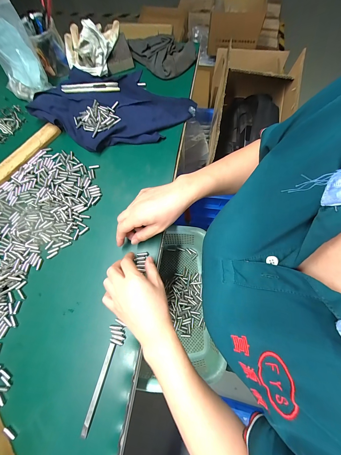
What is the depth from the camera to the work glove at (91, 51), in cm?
48.8
